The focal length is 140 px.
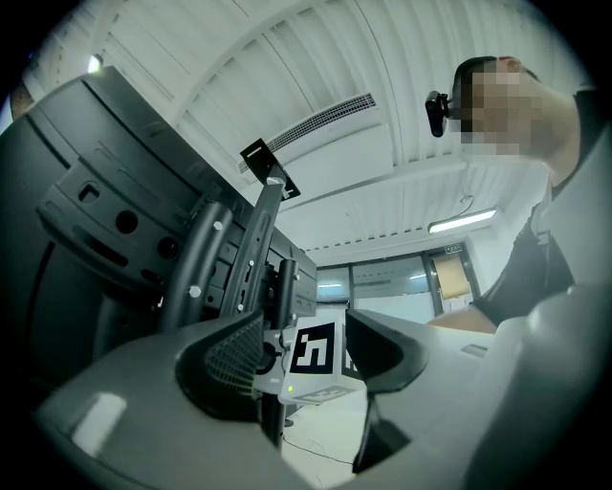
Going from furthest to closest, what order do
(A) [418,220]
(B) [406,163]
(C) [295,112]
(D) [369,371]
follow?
(A) [418,220] > (B) [406,163] > (C) [295,112] > (D) [369,371]

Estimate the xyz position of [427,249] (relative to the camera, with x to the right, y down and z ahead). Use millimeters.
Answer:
(2650, 157, 2610)

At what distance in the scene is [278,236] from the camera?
22.97 inches

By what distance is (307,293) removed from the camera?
49.5 centimetres

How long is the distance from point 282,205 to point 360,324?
70.33 inches

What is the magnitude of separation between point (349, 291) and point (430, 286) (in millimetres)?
1739

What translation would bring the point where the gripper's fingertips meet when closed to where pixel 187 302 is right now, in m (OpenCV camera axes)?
(-0.144, 0.017, 0.022)

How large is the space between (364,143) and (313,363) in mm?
1403

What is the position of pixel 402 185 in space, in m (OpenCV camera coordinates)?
(1.305, -0.776, 1.688)

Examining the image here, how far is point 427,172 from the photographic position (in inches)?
50.04

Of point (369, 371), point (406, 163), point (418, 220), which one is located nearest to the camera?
point (369, 371)

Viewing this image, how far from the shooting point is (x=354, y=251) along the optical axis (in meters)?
3.07

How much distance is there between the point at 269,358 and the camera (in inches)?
6.60

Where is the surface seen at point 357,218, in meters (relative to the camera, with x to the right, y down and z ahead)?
(0.883, -0.407, 2.411)

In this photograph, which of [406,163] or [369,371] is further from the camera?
[406,163]

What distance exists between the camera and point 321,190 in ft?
4.99

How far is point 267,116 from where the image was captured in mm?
1116

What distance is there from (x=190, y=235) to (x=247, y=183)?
1.64 metres

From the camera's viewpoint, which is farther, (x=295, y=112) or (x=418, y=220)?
(x=418, y=220)

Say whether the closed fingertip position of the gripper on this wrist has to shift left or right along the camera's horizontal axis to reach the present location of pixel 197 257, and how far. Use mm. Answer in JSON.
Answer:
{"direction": "left", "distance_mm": 145}

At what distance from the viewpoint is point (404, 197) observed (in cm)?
187.1

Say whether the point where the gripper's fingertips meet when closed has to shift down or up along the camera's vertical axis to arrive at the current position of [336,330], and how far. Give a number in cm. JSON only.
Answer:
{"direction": "down", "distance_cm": 3.3}

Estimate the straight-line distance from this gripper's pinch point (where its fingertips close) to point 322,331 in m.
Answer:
0.05

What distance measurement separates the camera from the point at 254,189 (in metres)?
1.55

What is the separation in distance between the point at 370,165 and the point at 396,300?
269.9 cm

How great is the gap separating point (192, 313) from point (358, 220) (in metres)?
2.59

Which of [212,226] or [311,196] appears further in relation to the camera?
[311,196]
